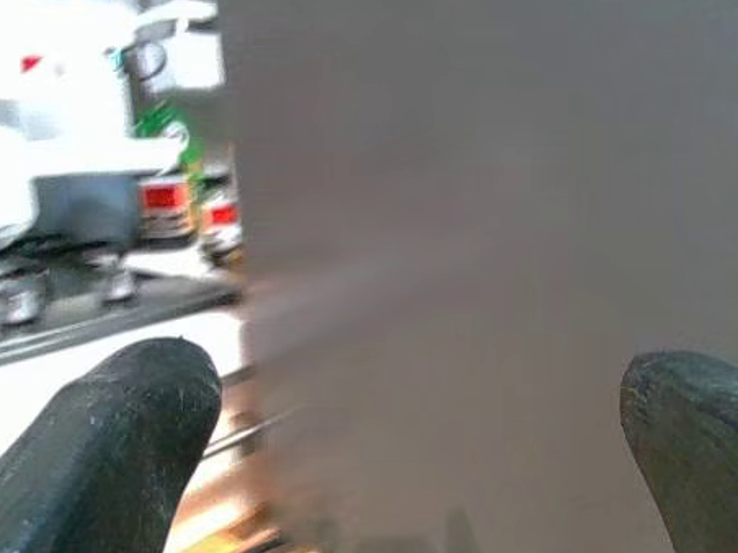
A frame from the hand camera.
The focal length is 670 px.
(1) 78 cm: is pixel (255, 283) farther than that from the camera?
Solution: no
(2) How far apart, point to point, are pixel (255, 283) and pixel (149, 467)?
Solution: 33.7 cm
(3) What is the true 3D distance from pixel (79, 506) to pixel (95, 397)?
Solution: 1.5 cm
(4) How much distance separates the camera from pixel (79, 506)?
Solution: 6.1 cm
(5) I'm checking: pixel (149, 467) further than 3.3 cm from the camera?
Solution: yes
